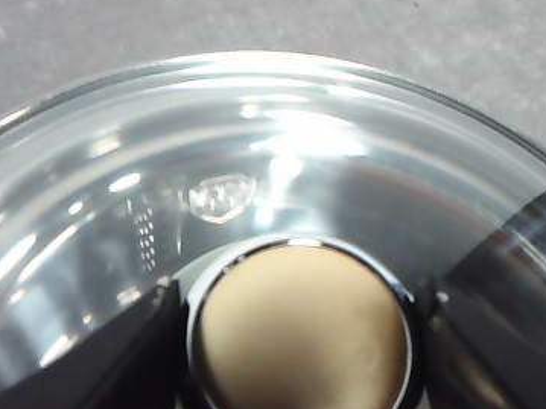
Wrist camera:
(1) camera to the spot at pixel 113,181 distance pls
Solution: Roughly 17.8 cm.
(2) I'd like to know the distance between the spot at pixel 516,374 and the spot at pixel 203,184.
Solution: Roughly 10.7 cm.
(3) For this photo, is the knob at 303,350 or the spot at pixel 203,184 closer to the camera?
Solution: The knob at 303,350.
